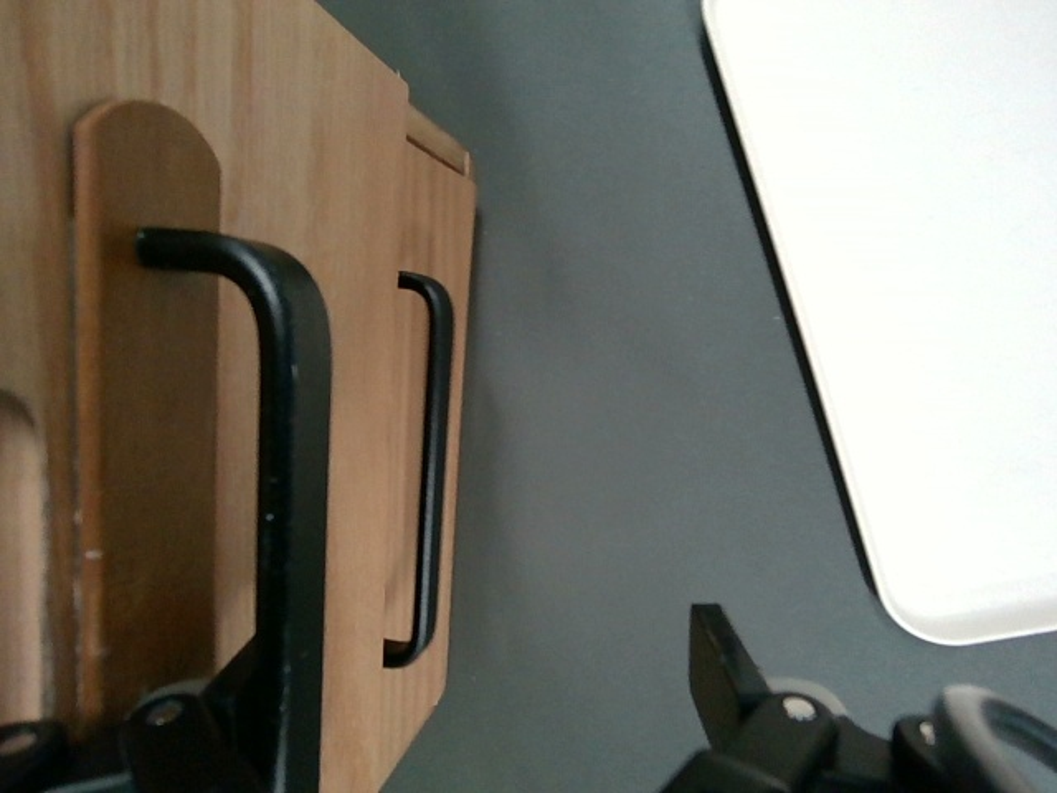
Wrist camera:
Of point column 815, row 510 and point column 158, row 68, point column 815, row 510 is lower.
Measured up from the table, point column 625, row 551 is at 0.0 centimetres.
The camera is 36.9 centimetres above the table.
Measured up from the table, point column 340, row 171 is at 18.4 centimetres.
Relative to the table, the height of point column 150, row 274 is 26.3 centimetres.
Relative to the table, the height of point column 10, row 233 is 28.5 centimetres.
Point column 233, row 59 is 23.3 centimetres above the table.
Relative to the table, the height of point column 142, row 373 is 26.7 centimetres.
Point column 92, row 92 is 27.0 centimetres above the table.
